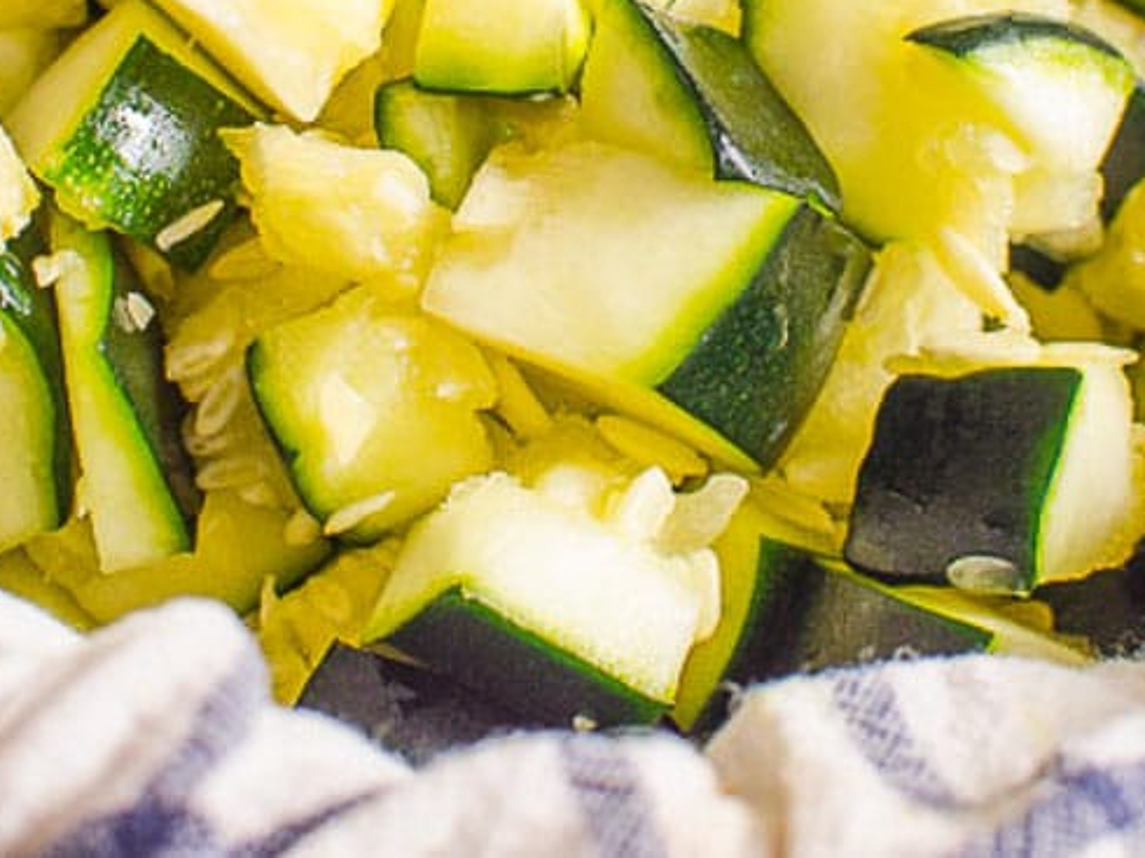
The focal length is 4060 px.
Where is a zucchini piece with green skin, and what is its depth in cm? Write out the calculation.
Position in the image: (657, 300)
Edges: (449, 227), (830, 344)
Apparent size = √((830 - 449)² + (344 - 227)²) = 399 px
Physical size ≈ 2.5 cm
Depth = focal length · physical size / apparent size = 4060 · 2.5 / 399 = 25.4 cm
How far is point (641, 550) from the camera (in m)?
0.25
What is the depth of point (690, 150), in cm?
25.5
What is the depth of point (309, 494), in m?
0.25
